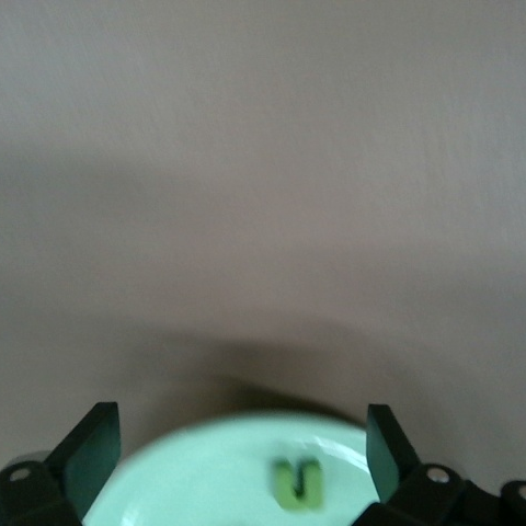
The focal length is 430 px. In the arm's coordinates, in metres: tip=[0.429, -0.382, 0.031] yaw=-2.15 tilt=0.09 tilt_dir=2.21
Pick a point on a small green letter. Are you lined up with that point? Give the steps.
Small green letter: at (294, 483)
Spot straight below the gripper: (251, 382)
Offset right in the picture ≈ 0.020 m
Offset up in the picture ≈ -0.050 m
Picture right, in the arm's axes = (cos(yaw), sin(yaw)) = (cos(-2.15), sin(-2.15)) = (-0.547, -0.837)
Picture up, in the arm's axes = (-sin(yaw), cos(yaw)) = (0.837, -0.547)
Move = offset right × picture right + offset up × picture up = 0.020 × (-0.547, -0.837) + (-0.050) × (0.837, -0.547) = (-0.053, 0.011) m
Target = tip + move = (0.429, -0.382) + (-0.053, 0.011) = (0.376, -0.371) m
Length of the move = √((-0.053)² + 0.011²) = 0.054 m
Lined up (within 0.02 m)? 0.054 ≥ 0.02, so no
